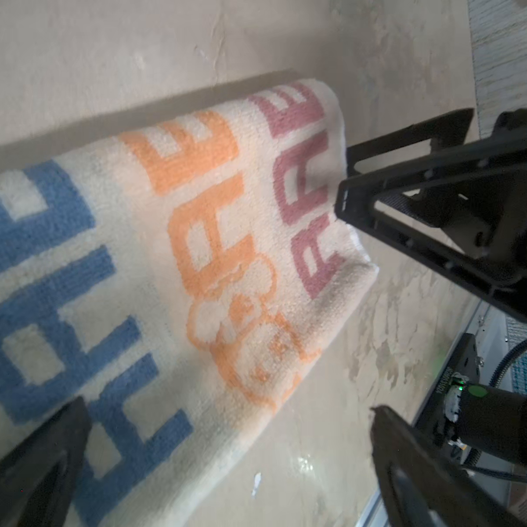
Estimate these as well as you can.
Question: How far back from the lens is the cloth near (152, 273)? Reply in plain English.
Answer: 10.4 centimetres or so.

Question: Would the tool's pointing direction hit within 3.2 centimetres of the cloth near (152, 273)?
Answer: nope

